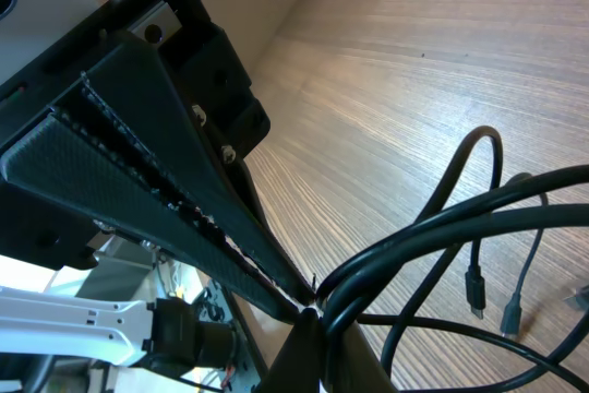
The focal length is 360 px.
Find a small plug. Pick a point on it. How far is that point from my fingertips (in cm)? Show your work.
Where the fingertips would meet: at (327, 325), depth ≈ 9.5 cm
Small plug: at (512, 310), depth ≈ 32.1 cm
Forward = object depth - fingertip depth = 32.1 - 9.5 = 22.6 cm
Right of the fingertips ≈ 16.9 cm
Down from the fingertips ≈ 7.0 cm
Straight-line distance = sqrt(forward^2 + right^2 + down^2) = sqrt(22.6^2 + 16.9^2 + 7.0^2) = 29.1 cm
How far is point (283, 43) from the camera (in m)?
0.843
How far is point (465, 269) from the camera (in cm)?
36.8
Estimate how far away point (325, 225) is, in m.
0.525
